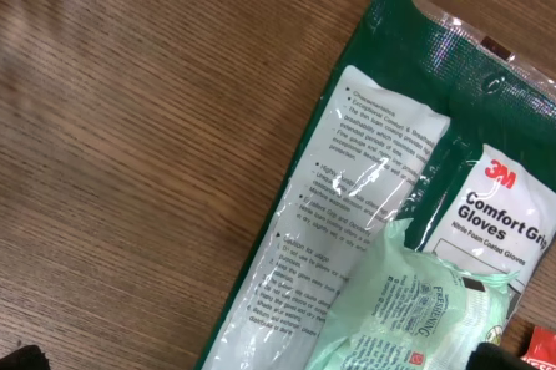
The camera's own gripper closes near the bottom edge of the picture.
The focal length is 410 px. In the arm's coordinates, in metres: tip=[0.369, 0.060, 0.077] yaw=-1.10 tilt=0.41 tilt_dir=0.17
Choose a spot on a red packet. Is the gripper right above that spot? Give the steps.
Red packet: at (550, 353)
Spot straight below the gripper: (237, 296)
Error right in the image ≈ 0.158 m
Error up in the image ≈ -0.036 m
Image right, in the arm's axes = (cos(yaw), sin(yaw)) = (cos(-1.10), sin(-1.10)) = (0.454, -0.891)
Image up, in the arm's axes = (-sin(yaw), cos(yaw)) = (0.891, 0.454)
Move = error right × image right + error up × image up = 0.158 × (0.454, -0.891) + (-0.036) × (0.891, 0.454) = (0.040, -0.157) m
Goal = tip + move = (0.369, 0.060) + (0.040, -0.157) = (0.409, -0.097) m
Distance to move = √(0.040² + (-0.157)²) = 0.162 m
Lined up (within 0.02 m)? 0.162 ≥ 0.02, so no
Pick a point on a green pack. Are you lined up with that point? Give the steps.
Green pack: at (450, 142)
Spot straight below the gripper: (237, 296)
Error right in the image ≈ 0.093 m
Error up in the image ≈ 0.065 m
Image right, in the arm's axes = (cos(yaw), sin(yaw)) = (cos(-1.10), sin(-1.10)) = (0.454, -0.891)
Image up, in the arm's axes = (-sin(yaw), cos(yaw)) = (0.891, 0.454)
Move = error right × image right + error up × image up = 0.093 × (0.454, -0.891) + 0.065 × (0.891, 0.454) = (0.100, -0.053) m
Goal = tip + move = (0.369, 0.060) + (0.100, -0.053) = (0.469, 0.007) m
Distance to move = √(0.100² + (-0.053)²) = 0.113 m
Lined up (within 0.02 m)? 0.113 ≥ 0.02, so no
